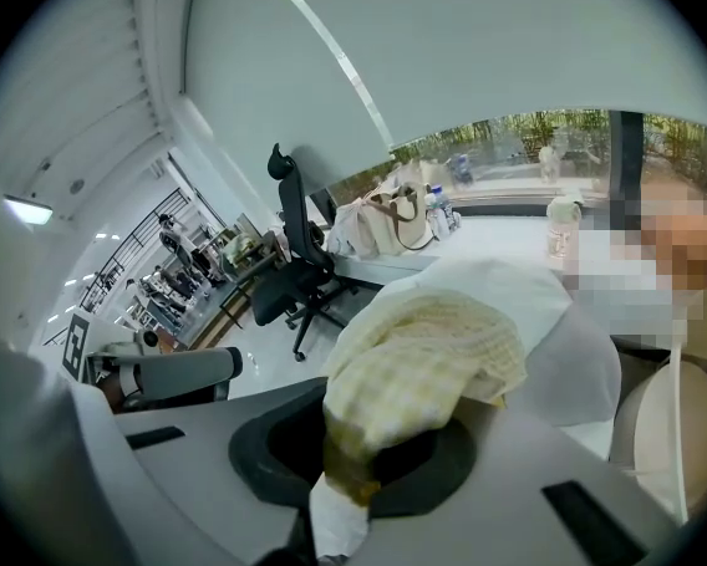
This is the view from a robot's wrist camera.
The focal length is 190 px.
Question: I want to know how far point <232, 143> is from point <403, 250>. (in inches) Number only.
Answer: 75.1

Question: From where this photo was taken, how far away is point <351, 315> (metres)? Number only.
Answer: 1.333

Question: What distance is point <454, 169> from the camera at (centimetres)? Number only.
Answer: 86.8

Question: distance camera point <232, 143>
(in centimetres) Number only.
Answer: 137.4

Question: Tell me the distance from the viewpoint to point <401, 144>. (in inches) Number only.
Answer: 25.4

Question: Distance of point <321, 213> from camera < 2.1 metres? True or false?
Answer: true

